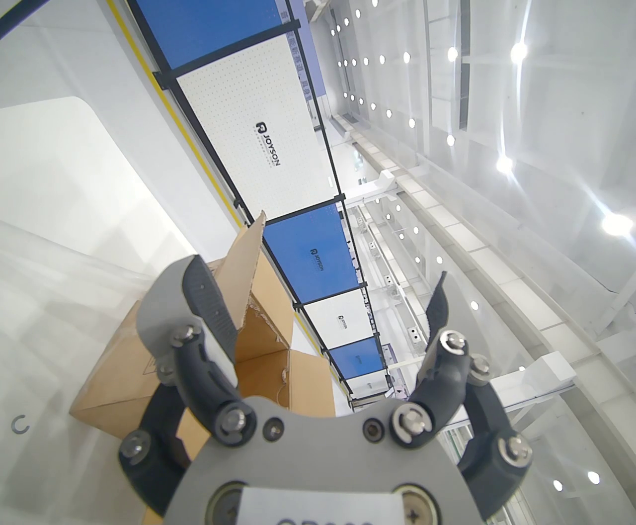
What's the depth to the box at (269, 367)?
A: 1.0 meters B: 0.2 meters C: 0.3 meters D: 0.6 meters
D
Give me the depth of the surface at (346, 84).
A: 92.8 meters B: 23.3 meters C: 11.7 meters D: 46.5 meters
C
Guess how far the surface at (339, 289) is from the lens.
A: 6.7 meters B: 3.6 meters
B
